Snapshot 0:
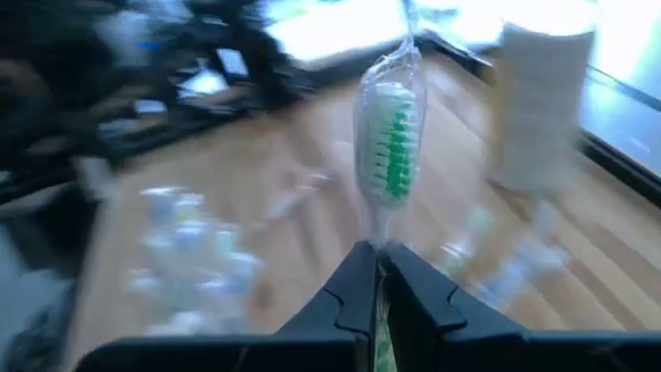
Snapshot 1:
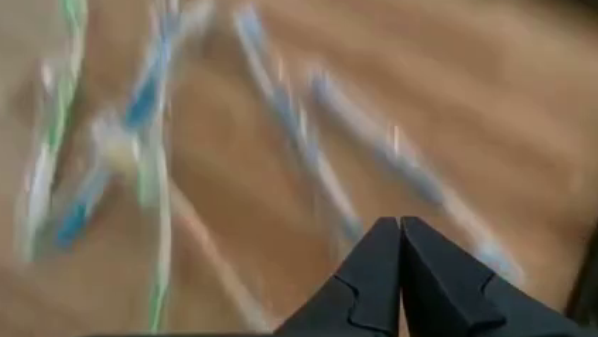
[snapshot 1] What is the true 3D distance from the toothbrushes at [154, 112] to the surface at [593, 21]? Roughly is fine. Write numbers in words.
twelve inches
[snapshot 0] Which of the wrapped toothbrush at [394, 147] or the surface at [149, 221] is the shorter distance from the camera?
the wrapped toothbrush at [394, 147]
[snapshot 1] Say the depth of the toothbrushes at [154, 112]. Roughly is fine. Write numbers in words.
twelve inches
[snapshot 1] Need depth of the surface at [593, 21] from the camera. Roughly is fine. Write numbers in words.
twelve inches
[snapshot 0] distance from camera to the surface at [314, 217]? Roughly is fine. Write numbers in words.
twenty inches
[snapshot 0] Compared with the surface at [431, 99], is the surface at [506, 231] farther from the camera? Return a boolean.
false
